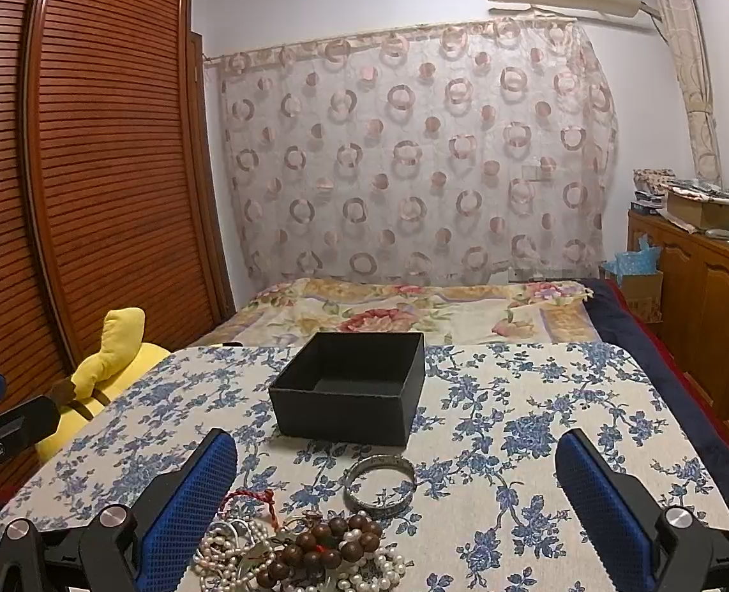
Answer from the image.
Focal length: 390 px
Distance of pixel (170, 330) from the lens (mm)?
Its depth is about 1239 mm.
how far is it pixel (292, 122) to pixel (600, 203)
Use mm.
That's roughly 1836 mm.
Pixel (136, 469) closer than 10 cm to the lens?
Nope.
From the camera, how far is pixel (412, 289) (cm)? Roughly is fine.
I'd say 158 cm.
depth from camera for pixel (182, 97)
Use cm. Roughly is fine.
About 124 cm.
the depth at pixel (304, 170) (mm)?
Close to 2234 mm.
